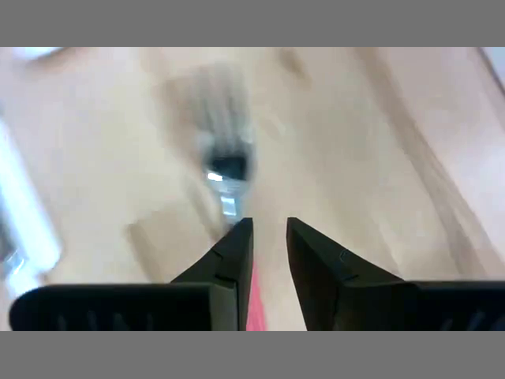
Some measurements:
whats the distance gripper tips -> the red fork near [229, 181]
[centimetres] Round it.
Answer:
5cm away.
